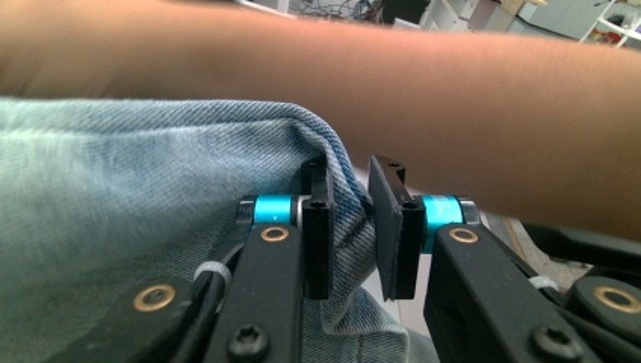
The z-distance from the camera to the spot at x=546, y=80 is 0.143 metres.
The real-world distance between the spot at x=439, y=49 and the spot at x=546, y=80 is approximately 0.048 metres.
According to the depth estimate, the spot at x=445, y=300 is 0.070 metres from the camera.
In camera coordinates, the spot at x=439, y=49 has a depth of 0.154 metres.
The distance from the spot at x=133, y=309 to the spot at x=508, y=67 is 0.165 metres.
